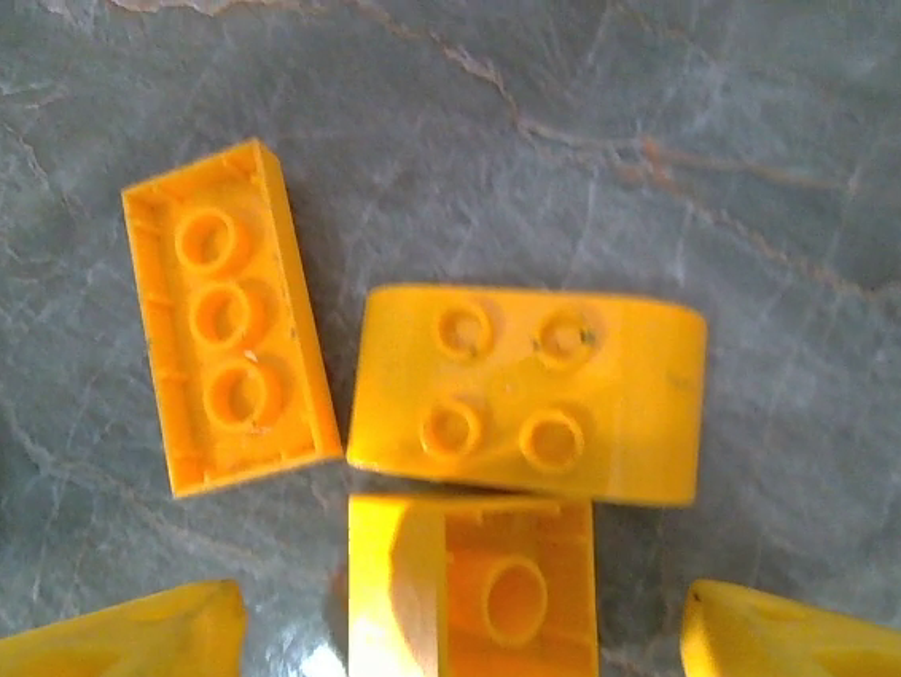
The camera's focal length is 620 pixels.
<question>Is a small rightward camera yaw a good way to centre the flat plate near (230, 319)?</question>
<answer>no</answer>
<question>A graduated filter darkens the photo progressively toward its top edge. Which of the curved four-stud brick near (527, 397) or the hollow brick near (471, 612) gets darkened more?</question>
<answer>the curved four-stud brick</answer>
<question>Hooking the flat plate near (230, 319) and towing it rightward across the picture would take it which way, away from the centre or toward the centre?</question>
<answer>toward the centre</answer>
